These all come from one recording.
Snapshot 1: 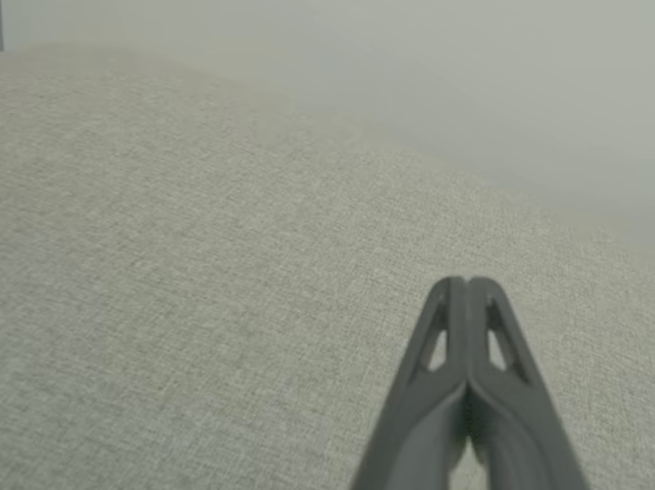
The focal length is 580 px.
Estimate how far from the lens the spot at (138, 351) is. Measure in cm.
23.7 cm
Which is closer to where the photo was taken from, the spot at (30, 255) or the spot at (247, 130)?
The spot at (30, 255)
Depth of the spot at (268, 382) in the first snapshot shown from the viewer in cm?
23.3 cm
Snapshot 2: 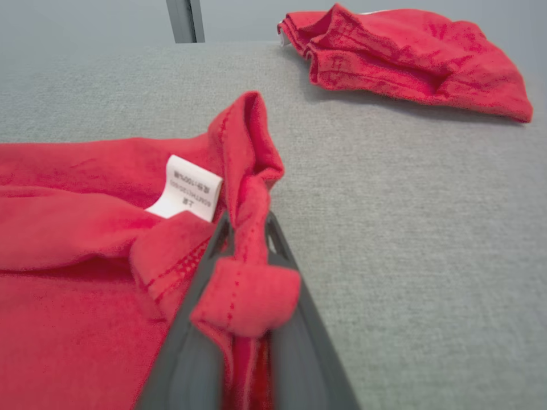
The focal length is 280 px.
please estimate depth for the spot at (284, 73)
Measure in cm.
24.5 cm
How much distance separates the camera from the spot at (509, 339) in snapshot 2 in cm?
11.6 cm
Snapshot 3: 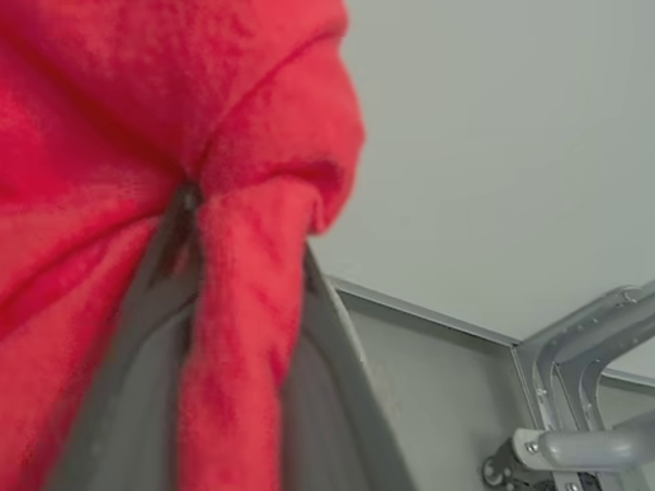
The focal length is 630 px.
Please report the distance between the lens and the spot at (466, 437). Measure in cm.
81.1 cm
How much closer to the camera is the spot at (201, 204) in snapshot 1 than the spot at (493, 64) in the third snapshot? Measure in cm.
21.3 cm
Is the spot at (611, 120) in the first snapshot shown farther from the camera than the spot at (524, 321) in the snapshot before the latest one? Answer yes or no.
Yes
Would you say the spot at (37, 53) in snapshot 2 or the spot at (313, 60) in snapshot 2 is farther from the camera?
The spot at (37, 53) in snapshot 2
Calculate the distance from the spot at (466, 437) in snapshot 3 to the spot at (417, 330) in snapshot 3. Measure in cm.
13.6 cm
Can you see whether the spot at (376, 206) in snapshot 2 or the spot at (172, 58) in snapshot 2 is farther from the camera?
The spot at (172, 58) in snapshot 2
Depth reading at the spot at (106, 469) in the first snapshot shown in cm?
19.9 cm
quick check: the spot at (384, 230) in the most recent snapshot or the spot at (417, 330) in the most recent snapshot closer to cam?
The spot at (384, 230) in the most recent snapshot
